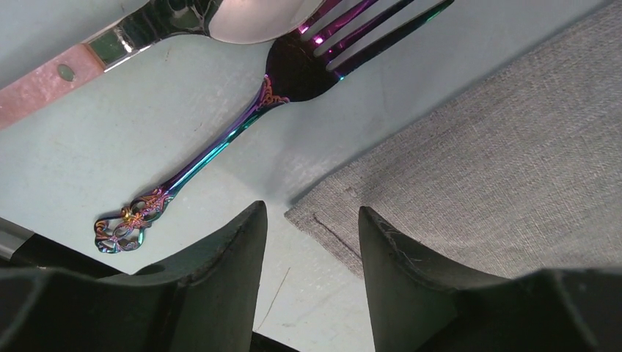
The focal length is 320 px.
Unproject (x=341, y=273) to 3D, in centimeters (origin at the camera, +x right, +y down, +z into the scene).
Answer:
(1.7, 5.7, 18.9)

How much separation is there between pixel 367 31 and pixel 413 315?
9.4 centimetres

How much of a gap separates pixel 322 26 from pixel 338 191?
0.07 meters

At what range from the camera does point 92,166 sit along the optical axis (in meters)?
0.15

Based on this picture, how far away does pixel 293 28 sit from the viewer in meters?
0.11

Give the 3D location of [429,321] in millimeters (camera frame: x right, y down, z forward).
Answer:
(22, 27, 59)

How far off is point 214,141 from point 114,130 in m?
0.04

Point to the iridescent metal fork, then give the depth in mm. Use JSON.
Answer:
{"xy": [221, 146], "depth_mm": 140}

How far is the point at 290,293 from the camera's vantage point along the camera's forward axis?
20.1 centimetres

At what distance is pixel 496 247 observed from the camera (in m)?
0.17

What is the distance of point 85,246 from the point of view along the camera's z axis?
0.18 meters

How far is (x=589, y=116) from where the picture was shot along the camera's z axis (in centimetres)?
12.9

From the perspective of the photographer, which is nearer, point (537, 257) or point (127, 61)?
point (127, 61)

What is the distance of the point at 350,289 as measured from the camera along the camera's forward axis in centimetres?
19.7

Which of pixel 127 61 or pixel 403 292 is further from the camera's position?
pixel 127 61

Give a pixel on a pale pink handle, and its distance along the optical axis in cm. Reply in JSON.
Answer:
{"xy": [44, 80], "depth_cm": 11.7}

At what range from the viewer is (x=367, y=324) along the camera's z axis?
218 millimetres

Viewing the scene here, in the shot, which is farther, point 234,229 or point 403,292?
point 234,229

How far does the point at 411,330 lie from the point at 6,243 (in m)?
0.23
